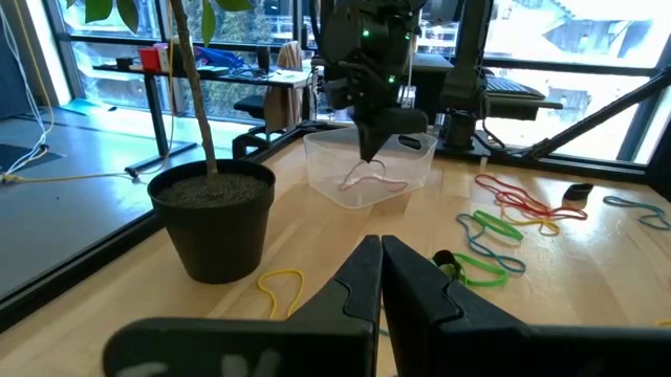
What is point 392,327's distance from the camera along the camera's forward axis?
88 mm

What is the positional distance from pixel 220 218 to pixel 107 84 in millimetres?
4814

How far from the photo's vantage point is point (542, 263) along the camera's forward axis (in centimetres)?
39.7

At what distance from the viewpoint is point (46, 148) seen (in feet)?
10.237

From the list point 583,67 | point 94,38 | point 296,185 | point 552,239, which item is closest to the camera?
point 552,239

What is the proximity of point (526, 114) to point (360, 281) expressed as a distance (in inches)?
45.29

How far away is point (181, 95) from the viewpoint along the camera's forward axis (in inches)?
154.90

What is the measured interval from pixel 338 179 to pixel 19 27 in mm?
4926

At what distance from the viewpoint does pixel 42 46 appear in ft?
12.403

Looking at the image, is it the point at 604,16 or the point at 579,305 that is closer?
the point at 579,305

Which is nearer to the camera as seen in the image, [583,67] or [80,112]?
[583,67]

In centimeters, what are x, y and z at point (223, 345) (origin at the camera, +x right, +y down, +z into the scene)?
(-1.2, 1.6, 3.5)

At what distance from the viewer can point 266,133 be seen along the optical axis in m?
3.212

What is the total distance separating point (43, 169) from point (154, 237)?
3185 mm

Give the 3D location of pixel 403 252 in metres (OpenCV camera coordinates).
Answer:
(0.017, 0.016, 0.091)

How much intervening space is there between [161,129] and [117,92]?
1.754 metres

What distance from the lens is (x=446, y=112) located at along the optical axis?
707mm

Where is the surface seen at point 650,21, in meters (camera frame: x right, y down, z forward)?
(2.246, -1.230, 2.428)

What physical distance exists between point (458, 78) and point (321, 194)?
36.2 cm

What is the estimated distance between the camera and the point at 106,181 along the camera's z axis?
8.405 feet

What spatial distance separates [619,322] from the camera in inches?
12.60

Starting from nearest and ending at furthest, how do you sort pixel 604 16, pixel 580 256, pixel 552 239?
pixel 580 256, pixel 552 239, pixel 604 16

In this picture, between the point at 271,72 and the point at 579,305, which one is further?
the point at 271,72
